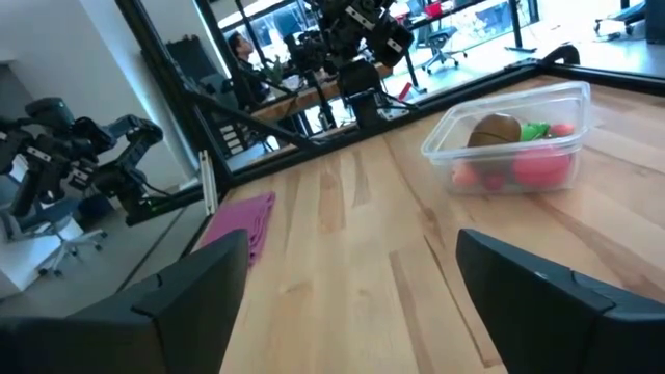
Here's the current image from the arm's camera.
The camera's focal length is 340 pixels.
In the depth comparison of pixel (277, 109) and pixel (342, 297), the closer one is pixel (342, 297).
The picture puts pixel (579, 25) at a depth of 3.74 m.
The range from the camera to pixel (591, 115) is 0.47 m.
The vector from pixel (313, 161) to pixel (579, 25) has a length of 4.48 m.
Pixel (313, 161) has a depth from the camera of 0.74 m.
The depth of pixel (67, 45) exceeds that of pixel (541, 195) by 2.97 m.
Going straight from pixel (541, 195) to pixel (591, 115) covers 0.21 m.
